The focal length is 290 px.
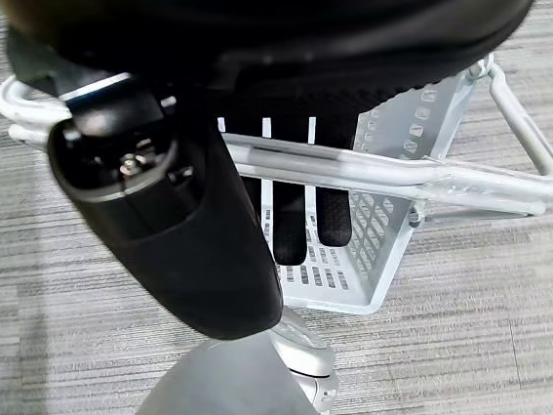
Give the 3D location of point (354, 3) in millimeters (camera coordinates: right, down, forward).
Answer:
(12, -31, 45)

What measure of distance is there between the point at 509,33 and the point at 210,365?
19.2 cm

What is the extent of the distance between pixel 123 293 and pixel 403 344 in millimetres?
570

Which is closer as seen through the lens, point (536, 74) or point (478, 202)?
point (478, 202)

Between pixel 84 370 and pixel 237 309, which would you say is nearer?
pixel 237 309

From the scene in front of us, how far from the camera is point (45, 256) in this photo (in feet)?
1.967

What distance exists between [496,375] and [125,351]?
0.729 m

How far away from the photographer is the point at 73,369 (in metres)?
0.572

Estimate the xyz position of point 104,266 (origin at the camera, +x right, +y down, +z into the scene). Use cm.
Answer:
(-35.6, 12.1, 59.9)

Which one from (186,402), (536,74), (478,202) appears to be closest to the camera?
(478,202)

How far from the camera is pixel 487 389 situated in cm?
57.3

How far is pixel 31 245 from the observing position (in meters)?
0.602

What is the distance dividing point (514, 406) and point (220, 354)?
0.687 m

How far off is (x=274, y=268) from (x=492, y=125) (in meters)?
0.744

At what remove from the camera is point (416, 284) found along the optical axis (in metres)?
0.599

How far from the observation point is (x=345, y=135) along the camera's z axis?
0.115 m

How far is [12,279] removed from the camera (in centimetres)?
59.2

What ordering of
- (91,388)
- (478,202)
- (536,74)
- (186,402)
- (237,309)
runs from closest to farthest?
(237,309), (478,202), (186,402), (91,388), (536,74)

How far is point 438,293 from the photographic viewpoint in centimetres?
59.7

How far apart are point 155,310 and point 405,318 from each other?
0.501 m

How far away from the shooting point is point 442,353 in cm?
58.2

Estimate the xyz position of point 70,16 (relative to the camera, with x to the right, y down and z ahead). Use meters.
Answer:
(-0.029, -0.027, 0.040)

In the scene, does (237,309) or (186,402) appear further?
(186,402)
